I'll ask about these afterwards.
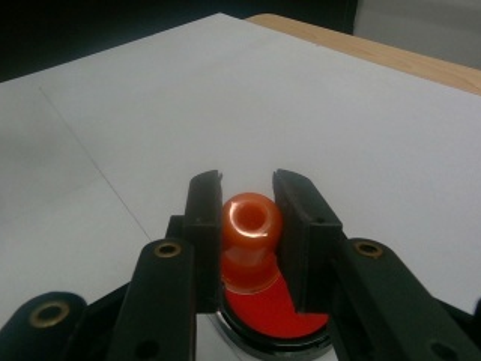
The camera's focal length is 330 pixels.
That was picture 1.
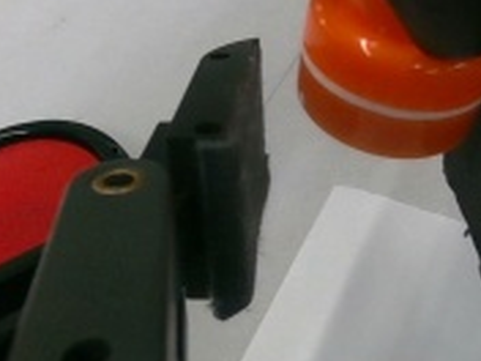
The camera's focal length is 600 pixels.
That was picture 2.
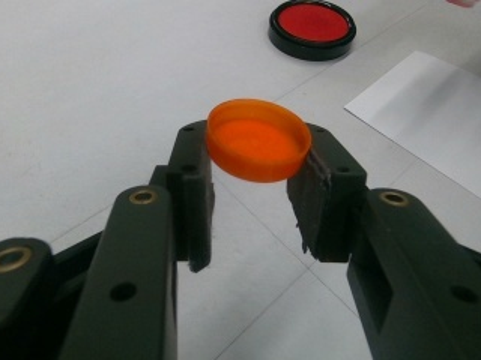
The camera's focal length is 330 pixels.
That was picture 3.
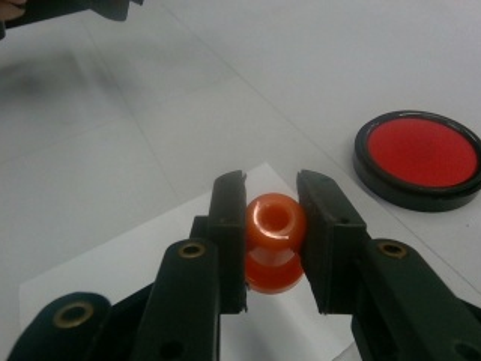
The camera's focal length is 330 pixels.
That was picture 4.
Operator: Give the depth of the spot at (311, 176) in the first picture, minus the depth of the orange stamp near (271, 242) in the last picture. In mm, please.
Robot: 142 mm
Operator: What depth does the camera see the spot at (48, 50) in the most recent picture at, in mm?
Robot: 341 mm
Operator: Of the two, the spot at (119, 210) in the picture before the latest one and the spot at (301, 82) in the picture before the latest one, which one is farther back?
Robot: The spot at (301, 82) in the picture before the latest one
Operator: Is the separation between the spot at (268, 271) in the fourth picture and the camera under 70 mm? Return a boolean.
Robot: False
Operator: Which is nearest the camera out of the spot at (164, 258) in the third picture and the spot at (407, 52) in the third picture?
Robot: The spot at (164, 258) in the third picture
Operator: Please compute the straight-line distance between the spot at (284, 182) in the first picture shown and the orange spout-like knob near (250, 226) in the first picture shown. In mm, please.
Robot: 16 mm
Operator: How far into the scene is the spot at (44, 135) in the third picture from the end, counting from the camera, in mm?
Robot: 180 mm
